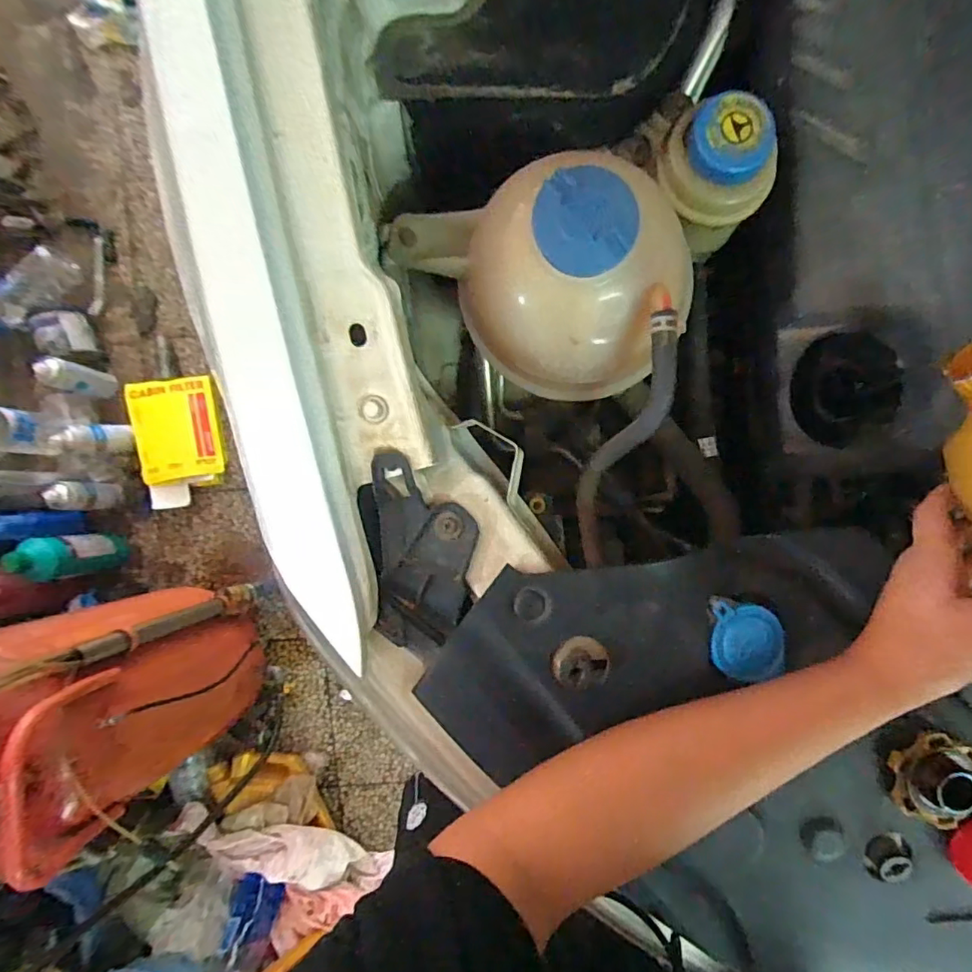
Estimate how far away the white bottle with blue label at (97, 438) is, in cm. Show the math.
Edges: (48, 437), (135, 439)
True span ≈ 20.6 cm
Span in pixels = √((135 - 48)² + (439 - 437)²) = 87 px
Focal length ≈ 540 px
Distance = focal length · true span / span in pixels = 540 · 20.6 / 87 = 127.9 cm
